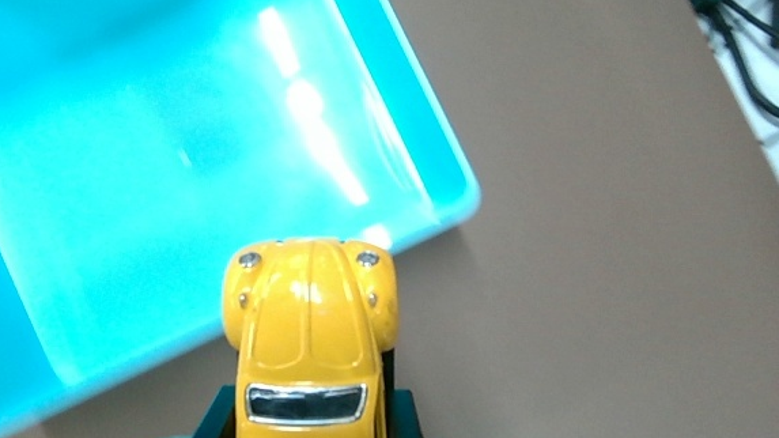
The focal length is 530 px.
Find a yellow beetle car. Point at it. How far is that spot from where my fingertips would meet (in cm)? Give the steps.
Where the fingertips would meet: pixel (315, 436), depth: about 16.4 cm
Yellow beetle car: pixel (309, 305), depth: about 12.7 cm
Ahead = object depth - fingertip depth = 12.7 - 16.4 = -3.7 cm
Right of the fingertips: about 0.1 cm
Down from the fingertips: about -4.6 cm
Straight-line distance = sqrt(ahead^2 + right^2 + down^2) = sqrt((-3.7)^2 + 0.1^2 + (-4.6)^2) = 5.9 cm
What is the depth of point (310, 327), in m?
0.126
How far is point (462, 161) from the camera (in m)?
0.274
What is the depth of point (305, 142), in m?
0.381
